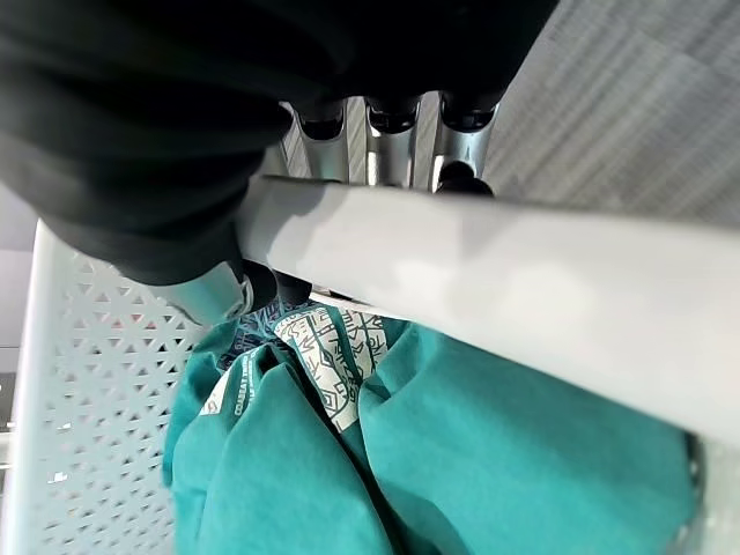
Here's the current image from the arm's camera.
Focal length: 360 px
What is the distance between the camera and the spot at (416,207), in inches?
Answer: 3.1 in
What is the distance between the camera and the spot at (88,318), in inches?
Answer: 5.5 in
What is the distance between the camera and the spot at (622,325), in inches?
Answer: 2.3 in
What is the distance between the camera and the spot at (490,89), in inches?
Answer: 3.7 in
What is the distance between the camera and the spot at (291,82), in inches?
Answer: 2.5 in
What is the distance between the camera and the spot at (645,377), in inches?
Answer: 2.3 in
